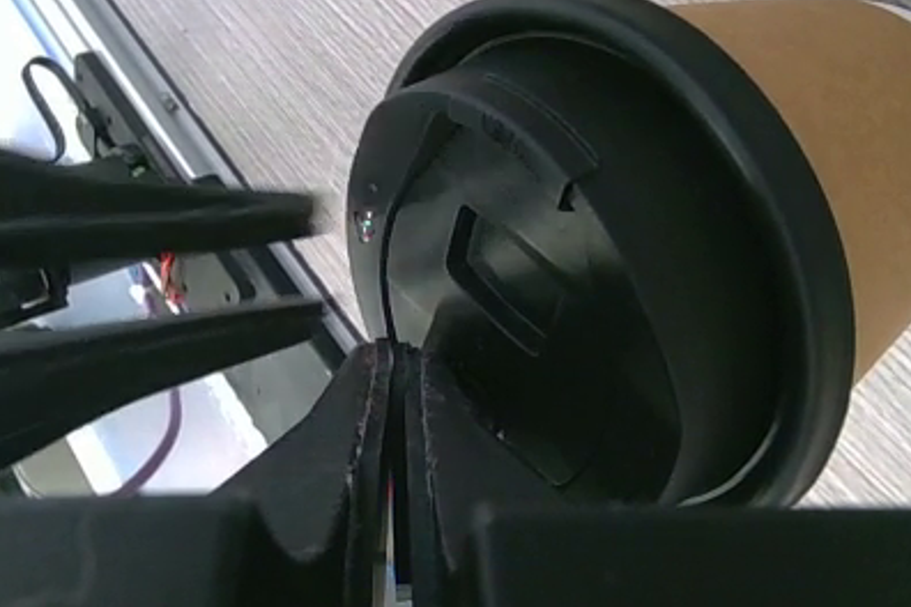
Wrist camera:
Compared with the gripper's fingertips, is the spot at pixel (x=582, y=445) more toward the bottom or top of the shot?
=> bottom
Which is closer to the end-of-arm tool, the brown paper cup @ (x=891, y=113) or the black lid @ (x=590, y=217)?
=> the black lid
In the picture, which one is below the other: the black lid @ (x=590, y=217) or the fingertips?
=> the fingertips
